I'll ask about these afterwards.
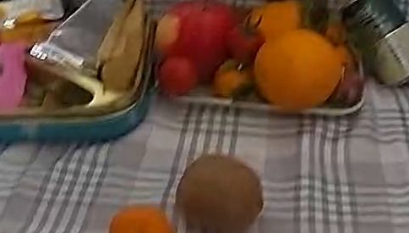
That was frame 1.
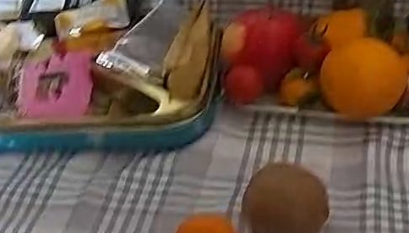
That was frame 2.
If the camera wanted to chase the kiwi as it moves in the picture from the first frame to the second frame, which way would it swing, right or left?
right
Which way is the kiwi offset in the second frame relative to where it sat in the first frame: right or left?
right
